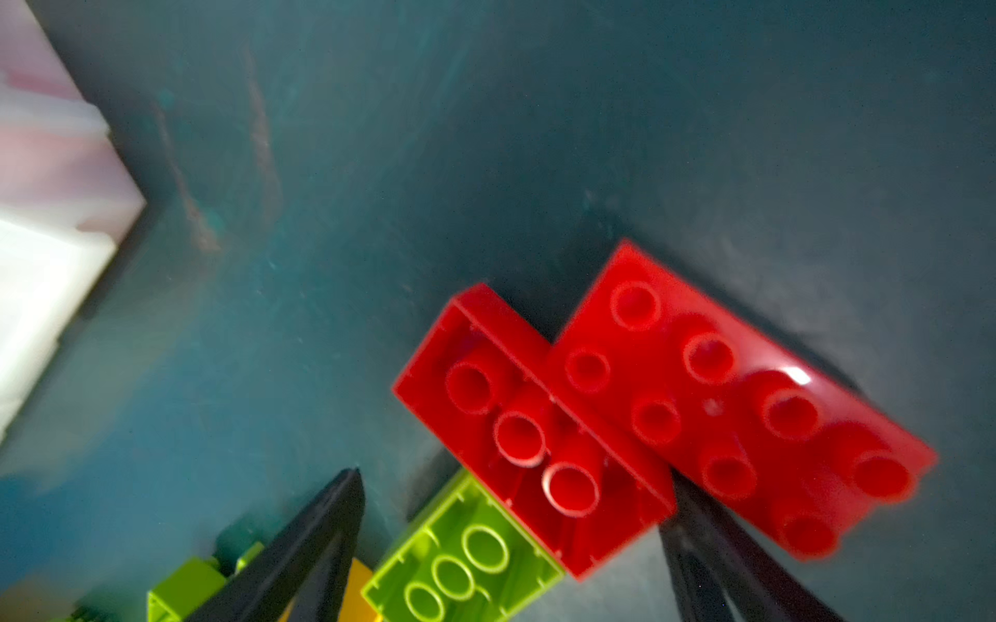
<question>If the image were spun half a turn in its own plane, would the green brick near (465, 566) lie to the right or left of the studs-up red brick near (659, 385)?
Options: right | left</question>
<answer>right</answer>
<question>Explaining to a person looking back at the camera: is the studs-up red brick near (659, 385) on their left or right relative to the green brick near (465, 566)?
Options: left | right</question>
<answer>left</answer>
